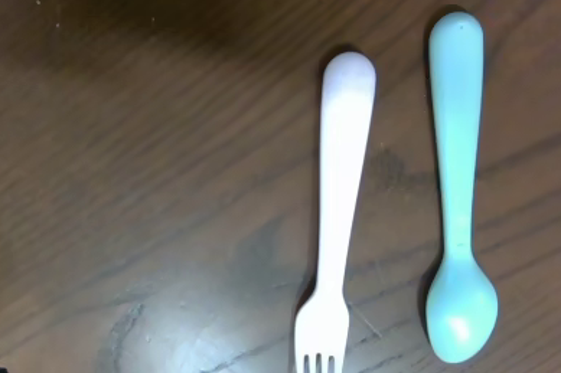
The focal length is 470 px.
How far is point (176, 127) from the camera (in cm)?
20.2
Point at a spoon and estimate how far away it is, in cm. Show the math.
Position in the image: (462, 306)
Opposite edges: (461, 12), (461, 360)
Span in the image = 360 − 12 = 348 px
Actual span ≈ 15.4 cm
Depth = focal length × actual span ÷ span in the image = 470 × 15.4 ÷ 348 = 20.8 cm
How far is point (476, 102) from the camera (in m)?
0.195
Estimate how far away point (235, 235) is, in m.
0.214
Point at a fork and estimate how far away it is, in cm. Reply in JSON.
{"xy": [349, 79], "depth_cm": 19.1}
